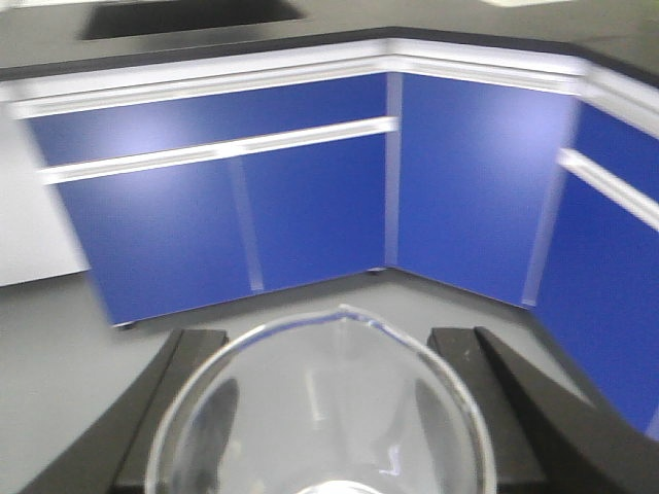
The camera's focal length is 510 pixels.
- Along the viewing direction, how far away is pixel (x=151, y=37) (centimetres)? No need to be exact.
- 105 centimetres
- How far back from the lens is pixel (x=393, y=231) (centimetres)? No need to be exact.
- 141 centimetres
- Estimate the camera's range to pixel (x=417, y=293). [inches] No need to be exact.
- 59 inches
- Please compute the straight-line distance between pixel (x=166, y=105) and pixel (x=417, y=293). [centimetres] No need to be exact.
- 87 centimetres
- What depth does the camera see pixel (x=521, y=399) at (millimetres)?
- 88 millimetres
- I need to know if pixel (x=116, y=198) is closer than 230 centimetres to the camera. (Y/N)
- Y
